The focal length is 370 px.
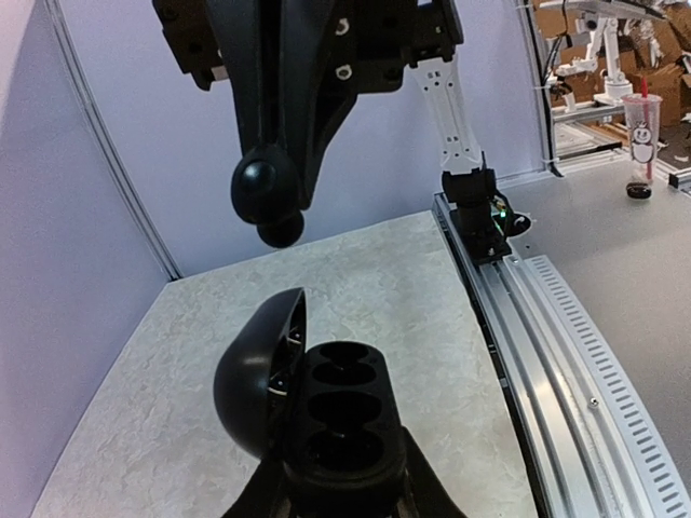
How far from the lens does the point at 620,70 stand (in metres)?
0.937

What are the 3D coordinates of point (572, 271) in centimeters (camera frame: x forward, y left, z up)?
(47.2, -34.1, -2.6)

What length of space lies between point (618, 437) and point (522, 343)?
0.171 meters

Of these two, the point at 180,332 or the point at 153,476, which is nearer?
the point at 153,476

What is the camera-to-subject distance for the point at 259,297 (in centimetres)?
70.0

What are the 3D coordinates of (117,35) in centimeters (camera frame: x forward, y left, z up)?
(65.6, 53.8, 52.2)

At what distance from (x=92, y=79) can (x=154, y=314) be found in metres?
0.620

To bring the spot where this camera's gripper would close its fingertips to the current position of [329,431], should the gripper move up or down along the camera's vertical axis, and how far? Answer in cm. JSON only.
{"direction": "up", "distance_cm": 1.7}

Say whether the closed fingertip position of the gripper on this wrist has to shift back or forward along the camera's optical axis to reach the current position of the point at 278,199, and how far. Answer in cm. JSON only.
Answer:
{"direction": "back", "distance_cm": 1.7}

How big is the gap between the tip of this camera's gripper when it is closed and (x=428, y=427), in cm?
30.8

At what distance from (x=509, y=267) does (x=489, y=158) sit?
0.347 meters

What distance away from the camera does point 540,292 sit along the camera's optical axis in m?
0.462

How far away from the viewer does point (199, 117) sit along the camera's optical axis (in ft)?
2.503

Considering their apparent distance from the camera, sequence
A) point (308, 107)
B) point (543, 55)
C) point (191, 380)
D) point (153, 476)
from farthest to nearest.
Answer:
point (543, 55) → point (191, 380) → point (153, 476) → point (308, 107)

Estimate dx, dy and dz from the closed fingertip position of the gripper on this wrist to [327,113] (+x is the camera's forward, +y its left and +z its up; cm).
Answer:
(2.8, 0.5, 10.1)

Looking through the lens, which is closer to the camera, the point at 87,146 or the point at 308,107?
the point at 308,107

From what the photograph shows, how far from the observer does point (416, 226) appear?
0.744m

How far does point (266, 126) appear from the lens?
8.9 centimetres

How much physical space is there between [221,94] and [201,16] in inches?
27.97

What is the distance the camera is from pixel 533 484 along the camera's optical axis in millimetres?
259

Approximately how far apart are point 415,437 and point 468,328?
6.68 inches

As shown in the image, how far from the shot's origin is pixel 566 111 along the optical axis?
1.038 metres

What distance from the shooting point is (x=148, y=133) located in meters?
0.783

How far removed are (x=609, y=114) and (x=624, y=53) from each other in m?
2.813

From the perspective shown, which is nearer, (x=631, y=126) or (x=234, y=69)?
(x=234, y=69)

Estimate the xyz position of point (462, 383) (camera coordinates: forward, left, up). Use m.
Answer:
(0.390, -0.138, -0.149)

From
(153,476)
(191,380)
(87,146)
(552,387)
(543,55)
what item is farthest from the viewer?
(87,146)
